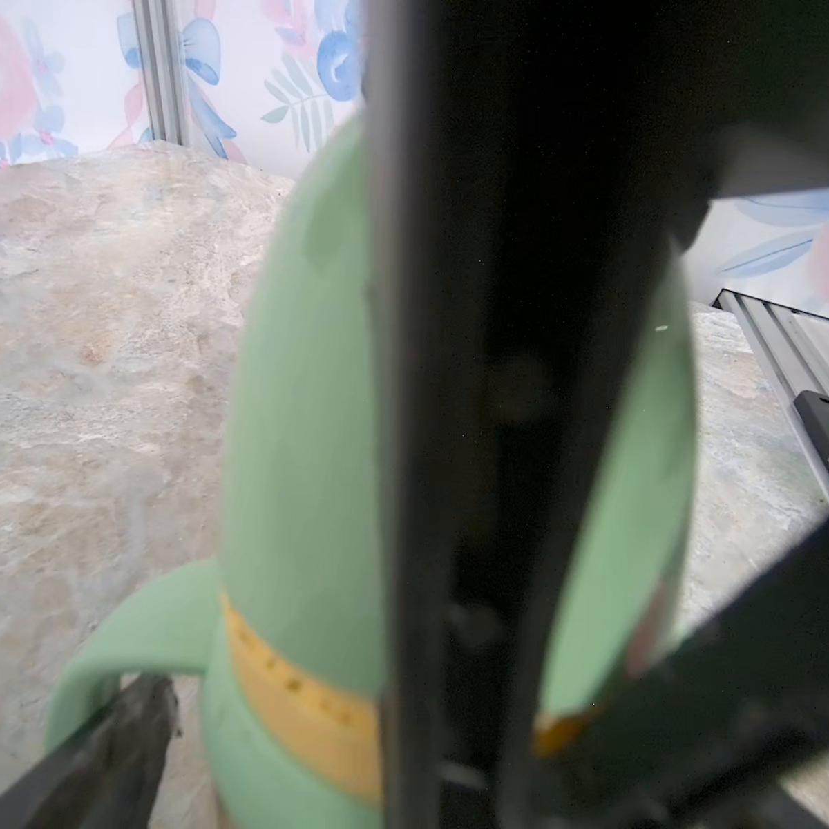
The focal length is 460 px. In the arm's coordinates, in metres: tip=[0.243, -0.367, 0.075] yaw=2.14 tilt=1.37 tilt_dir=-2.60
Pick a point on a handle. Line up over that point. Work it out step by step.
Handle: pixel (144, 646)
Where the gripper would land: (370, 791)
Error right in the image ~ -0.041 m
Error up in the image ~ -0.009 m (measured in the arm's xy plane; from this camera angle, the point appears above the landing spot)
Image right, in the arm's axes = (cos(yaw), sin(yaw)) = (cos(2.14), sin(2.14)) = (-0.539, 0.842)
Image up, in the arm's axes = (-sin(yaw), cos(yaw)) = (-0.842, -0.539)
Move = error right * image right + error up * image up = -0.041 * (-0.539, 0.842) + (-0.009) * (-0.842, -0.539) = (0.030, -0.030) m
New position = tip + move = (0.243, -0.367) + (0.030, -0.030) = (0.273, -0.397) m
Distance to move = sqrt(0.030**2 + (-0.030)**2) = 0.042 m
Lined up before moving (within 0.02 m)? 0.042 >= 0.02, so no
